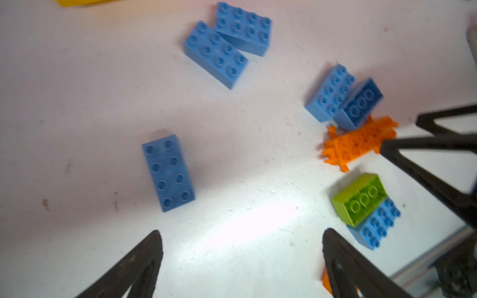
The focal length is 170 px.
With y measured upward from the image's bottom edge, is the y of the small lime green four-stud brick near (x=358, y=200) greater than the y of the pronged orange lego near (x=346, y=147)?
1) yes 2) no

2

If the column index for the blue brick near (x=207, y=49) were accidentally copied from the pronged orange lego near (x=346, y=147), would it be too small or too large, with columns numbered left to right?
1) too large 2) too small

1

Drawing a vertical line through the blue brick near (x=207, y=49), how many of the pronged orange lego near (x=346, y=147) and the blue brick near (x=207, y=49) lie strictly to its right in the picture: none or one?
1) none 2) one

2

